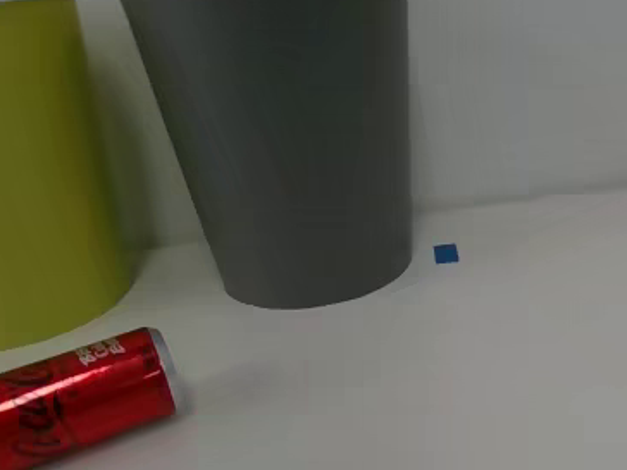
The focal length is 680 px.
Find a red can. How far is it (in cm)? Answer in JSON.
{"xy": [71, 401], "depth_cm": 34.7}
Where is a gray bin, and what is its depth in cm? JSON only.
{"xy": [288, 133], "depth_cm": 42.8}
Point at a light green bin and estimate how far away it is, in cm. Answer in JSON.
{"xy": [38, 174], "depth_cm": 45.5}
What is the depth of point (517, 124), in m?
0.62
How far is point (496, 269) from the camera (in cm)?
51.9
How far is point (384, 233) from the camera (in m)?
0.50
